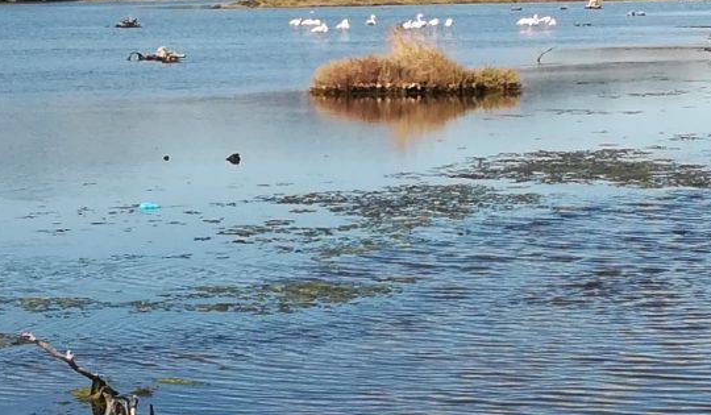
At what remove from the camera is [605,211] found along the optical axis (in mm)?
22806

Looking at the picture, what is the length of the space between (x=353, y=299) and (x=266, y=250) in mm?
3273

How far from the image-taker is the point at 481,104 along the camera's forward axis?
4183cm

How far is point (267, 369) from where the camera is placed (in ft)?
46.4

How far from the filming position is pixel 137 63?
63477 mm

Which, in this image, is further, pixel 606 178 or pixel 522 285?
pixel 606 178

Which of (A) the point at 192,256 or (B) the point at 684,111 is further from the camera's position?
(B) the point at 684,111

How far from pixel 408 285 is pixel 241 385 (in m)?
4.57

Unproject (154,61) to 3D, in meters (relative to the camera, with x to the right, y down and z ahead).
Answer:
(-7.88, -5.74, 64.44)

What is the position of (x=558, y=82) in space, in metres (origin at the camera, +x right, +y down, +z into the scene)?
(6.22, -3.83, 50.08)

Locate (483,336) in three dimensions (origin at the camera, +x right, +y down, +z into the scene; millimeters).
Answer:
(1192, 1198, 15192)

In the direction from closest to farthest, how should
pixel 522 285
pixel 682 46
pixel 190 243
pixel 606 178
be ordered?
pixel 522 285
pixel 190 243
pixel 606 178
pixel 682 46

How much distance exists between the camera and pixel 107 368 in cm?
1436

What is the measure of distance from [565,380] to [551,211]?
959 cm

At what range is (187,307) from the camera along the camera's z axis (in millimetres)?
16874

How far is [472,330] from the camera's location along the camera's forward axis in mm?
15505

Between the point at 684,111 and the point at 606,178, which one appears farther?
the point at 684,111

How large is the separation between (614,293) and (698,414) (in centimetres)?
483

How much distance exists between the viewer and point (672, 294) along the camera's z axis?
1696 cm

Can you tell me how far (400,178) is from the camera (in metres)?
27.4

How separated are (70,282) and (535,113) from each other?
22.1 m

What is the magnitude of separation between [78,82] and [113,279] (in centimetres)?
3700

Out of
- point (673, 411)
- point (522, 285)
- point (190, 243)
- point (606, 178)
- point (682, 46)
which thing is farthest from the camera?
point (682, 46)
